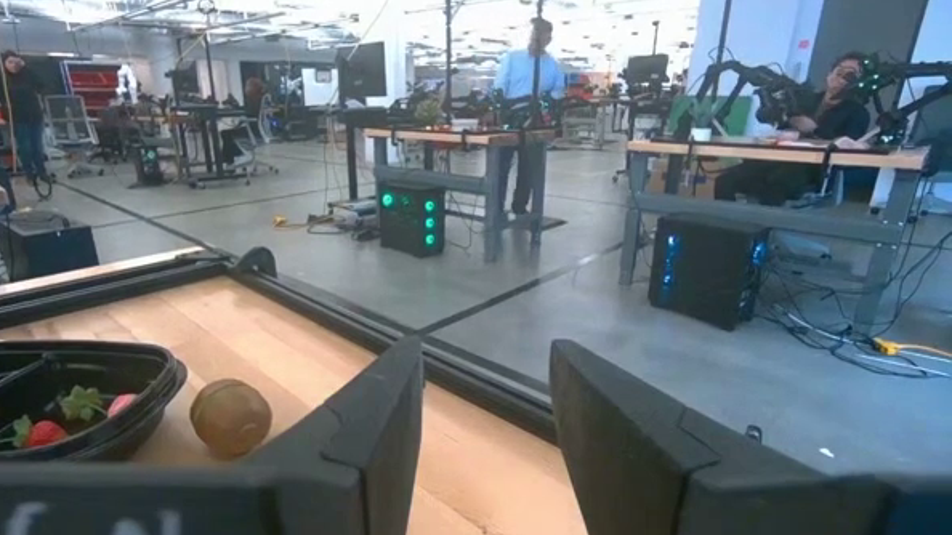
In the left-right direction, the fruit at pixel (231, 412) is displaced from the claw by 16cm to the left.
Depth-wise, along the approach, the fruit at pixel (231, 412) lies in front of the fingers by 23cm.
